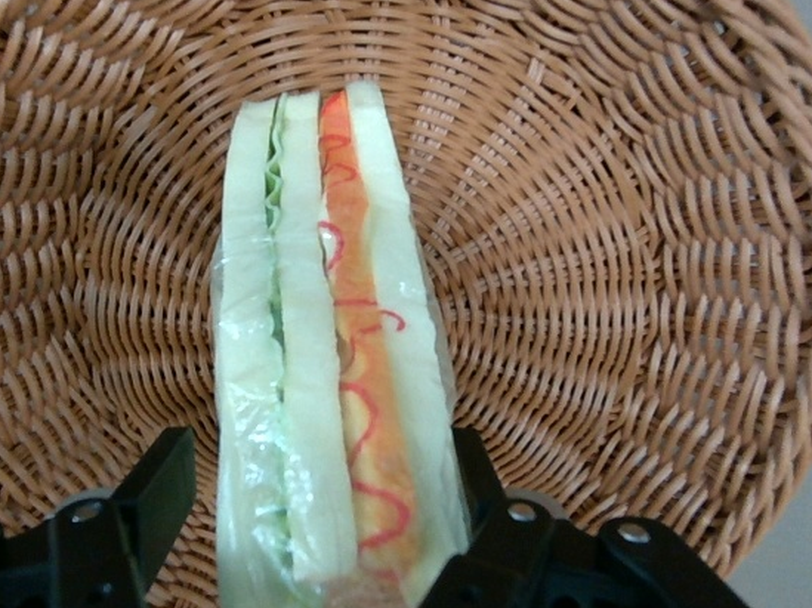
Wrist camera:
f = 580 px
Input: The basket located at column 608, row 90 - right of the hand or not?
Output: yes
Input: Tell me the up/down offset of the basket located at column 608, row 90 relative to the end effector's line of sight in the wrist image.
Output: up 10.5 centimetres
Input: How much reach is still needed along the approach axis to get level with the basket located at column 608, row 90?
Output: 4.6 centimetres
